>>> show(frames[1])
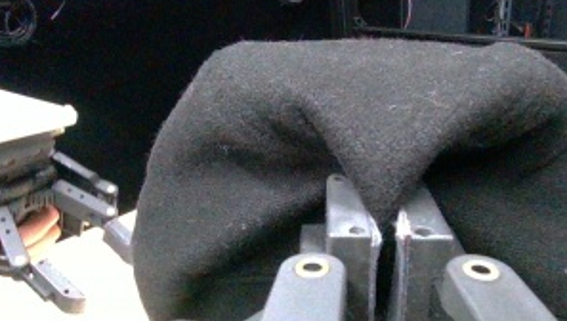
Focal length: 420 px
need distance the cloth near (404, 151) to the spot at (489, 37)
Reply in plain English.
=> About 123.1 centimetres.
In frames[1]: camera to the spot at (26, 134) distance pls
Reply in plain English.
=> Roughly 30.4 centimetres.
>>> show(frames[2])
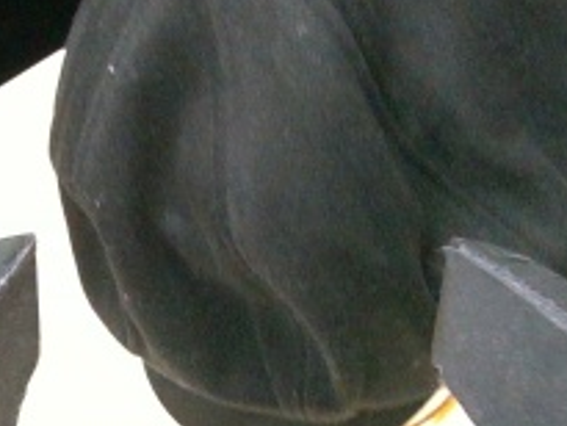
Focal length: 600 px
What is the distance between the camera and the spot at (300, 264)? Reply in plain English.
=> 15.4 centimetres.
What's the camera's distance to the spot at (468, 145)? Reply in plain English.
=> Looks like 16.3 centimetres.
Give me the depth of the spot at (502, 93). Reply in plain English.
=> Maybe 16.2 centimetres.
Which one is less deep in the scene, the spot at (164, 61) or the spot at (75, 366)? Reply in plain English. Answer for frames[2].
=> The spot at (164, 61) is closer.
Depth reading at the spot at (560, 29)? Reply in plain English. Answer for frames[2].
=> Close to 16.1 centimetres.
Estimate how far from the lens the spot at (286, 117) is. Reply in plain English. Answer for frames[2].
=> It's about 14.8 centimetres away.
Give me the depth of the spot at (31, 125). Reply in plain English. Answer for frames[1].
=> It's roughly 30.5 centimetres from the lens.
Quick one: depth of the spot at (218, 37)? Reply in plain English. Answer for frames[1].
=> Roughly 139.1 centimetres from the viewpoint.
